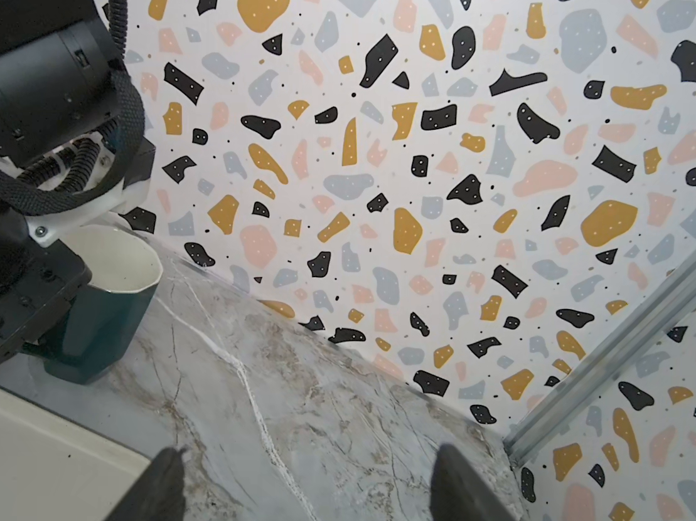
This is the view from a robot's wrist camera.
Projected onto the approach axis, the distance from the fingertips to the green mug at (86, 343) comes to 202 millimeters.
For alignment with the green mug at (86, 343), the direction of travel is left.
